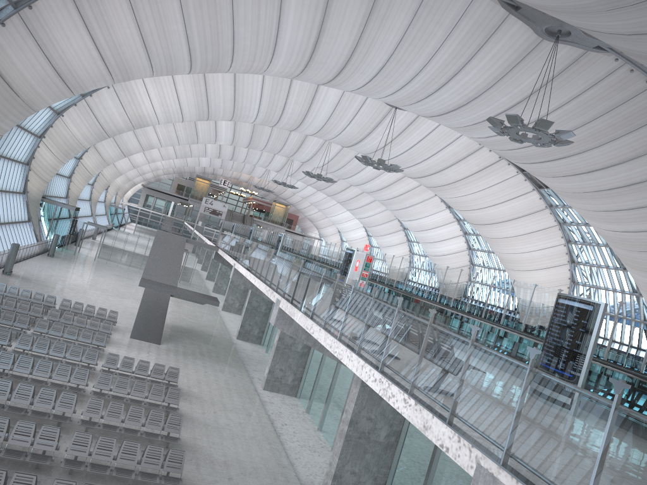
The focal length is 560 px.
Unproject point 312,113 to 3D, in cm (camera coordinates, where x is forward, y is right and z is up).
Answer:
(4678, -92, 1073)

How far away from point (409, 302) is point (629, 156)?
100 ft

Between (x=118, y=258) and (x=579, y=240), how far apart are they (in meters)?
41.3

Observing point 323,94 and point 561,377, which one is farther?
point 323,94

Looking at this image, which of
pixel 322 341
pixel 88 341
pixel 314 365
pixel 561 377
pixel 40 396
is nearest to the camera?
pixel 561 377

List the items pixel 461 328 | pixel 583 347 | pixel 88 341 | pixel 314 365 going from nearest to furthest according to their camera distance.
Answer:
1. pixel 461 328
2. pixel 583 347
3. pixel 88 341
4. pixel 314 365

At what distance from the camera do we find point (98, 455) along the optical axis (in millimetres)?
13059

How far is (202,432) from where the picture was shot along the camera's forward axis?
17.2 meters

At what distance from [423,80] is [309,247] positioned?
43.4ft

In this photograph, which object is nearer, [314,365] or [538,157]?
[314,365]

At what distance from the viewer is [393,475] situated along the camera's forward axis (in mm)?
15101

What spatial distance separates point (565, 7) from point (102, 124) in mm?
35133

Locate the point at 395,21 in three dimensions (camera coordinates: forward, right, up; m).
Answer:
(26.71, 3.42, 10.56)

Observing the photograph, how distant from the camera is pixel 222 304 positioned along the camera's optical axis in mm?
44155

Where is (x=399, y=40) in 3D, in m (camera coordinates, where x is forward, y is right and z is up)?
(27.86, 3.75, 10.07)

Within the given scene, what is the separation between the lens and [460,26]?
1055 inches

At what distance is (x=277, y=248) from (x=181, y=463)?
2124 centimetres

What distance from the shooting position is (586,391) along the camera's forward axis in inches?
165

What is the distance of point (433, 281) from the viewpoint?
66.2 ft

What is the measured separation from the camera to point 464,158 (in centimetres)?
4844

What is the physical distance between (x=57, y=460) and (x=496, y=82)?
87.0ft

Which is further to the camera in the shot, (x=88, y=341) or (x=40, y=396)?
(x=88, y=341)

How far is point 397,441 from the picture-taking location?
15.3 metres
